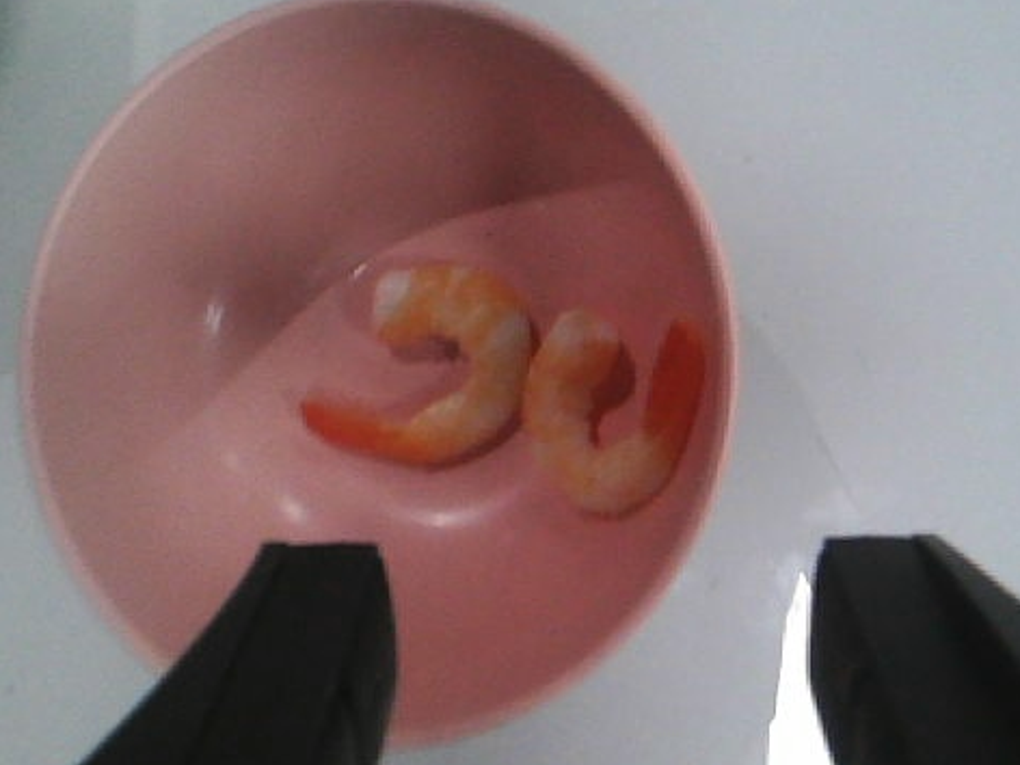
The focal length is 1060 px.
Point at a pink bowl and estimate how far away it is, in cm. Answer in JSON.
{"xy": [346, 130], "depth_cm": 22.4}
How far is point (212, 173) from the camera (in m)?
0.219
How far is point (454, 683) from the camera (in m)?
0.203
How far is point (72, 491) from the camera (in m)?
0.204
